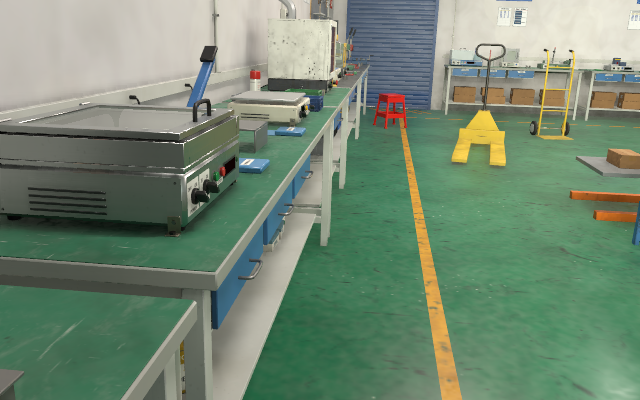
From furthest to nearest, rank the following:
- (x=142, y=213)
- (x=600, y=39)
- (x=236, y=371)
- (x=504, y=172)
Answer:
(x=600, y=39) → (x=504, y=172) → (x=236, y=371) → (x=142, y=213)

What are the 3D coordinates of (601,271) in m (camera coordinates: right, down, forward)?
(1.561, 0.396, 3.147)

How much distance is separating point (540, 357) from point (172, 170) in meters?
1.792

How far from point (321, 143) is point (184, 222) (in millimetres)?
3939

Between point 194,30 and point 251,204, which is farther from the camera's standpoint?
point 194,30

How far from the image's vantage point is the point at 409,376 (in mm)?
2107

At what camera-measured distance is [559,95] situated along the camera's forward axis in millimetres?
9691

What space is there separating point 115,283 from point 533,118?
9589 mm

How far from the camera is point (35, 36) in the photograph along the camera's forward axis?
5.260 feet

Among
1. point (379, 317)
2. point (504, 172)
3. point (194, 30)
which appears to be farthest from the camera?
point (504, 172)

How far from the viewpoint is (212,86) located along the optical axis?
3.283 metres

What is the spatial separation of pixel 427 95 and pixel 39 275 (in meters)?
9.886

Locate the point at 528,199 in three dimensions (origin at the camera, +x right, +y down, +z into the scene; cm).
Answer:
(167.8, -0.4, 457.0)

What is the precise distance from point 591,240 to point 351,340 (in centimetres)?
209.7

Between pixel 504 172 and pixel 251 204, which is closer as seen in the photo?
pixel 251 204

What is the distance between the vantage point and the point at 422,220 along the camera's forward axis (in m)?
3.950

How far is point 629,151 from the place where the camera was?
167.62 inches

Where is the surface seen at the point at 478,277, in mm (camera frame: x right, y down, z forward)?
(842, 412, 3017)

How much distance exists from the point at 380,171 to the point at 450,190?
0.831 m

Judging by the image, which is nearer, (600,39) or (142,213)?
(142,213)

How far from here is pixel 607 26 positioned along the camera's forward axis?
9.759 meters

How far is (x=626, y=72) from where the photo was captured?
9.244 meters

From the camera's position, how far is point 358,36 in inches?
402.36
